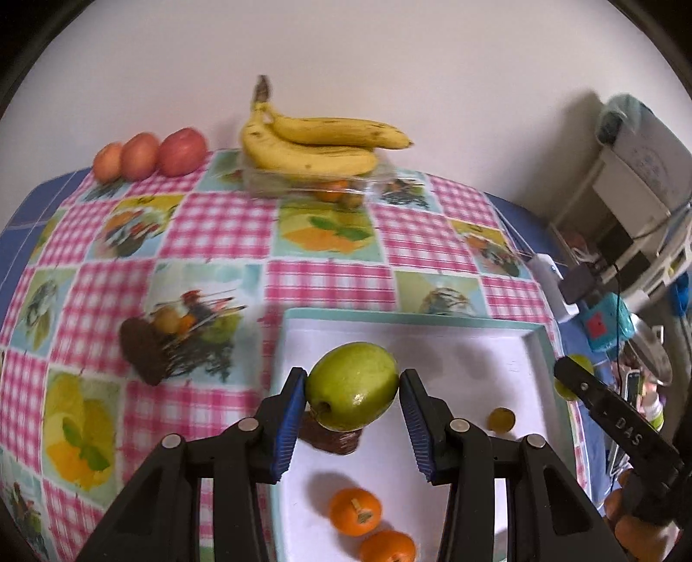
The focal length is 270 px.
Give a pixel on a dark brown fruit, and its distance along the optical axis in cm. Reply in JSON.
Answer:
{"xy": [331, 437], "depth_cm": 15.7}

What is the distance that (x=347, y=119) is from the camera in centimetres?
27.3

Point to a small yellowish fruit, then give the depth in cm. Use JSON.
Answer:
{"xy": [502, 418], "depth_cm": 19.6}

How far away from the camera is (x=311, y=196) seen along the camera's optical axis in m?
0.292

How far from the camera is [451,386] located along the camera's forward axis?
22.5 cm

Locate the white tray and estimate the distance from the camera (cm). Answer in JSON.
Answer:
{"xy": [530, 346], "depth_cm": 27.1}

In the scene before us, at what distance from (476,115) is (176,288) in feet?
1.689

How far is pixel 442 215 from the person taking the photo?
37.9cm

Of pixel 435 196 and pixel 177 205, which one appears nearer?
pixel 177 205

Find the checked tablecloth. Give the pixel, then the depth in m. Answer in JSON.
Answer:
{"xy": [208, 225], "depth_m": 0.257}

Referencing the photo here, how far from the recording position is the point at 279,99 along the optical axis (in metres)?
0.310

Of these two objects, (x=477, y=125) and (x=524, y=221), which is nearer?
(x=477, y=125)

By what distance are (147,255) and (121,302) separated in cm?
5.9

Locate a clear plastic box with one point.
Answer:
(312, 184)

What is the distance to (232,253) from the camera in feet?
0.802

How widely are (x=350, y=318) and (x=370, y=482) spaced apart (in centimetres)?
13.3

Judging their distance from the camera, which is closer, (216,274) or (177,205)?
(216,274)

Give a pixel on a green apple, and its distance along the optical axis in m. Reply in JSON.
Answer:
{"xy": [351, 397], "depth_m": 0.100}

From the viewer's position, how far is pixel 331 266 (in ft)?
0.854

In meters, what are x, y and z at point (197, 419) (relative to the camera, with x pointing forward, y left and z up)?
(0.165, 0.116, -0.088)

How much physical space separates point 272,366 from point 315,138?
264 millimetres

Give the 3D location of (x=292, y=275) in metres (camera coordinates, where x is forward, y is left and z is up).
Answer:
(0.247, 0.055, 0.027)

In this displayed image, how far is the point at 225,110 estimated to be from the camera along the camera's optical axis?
30.7 centimetres
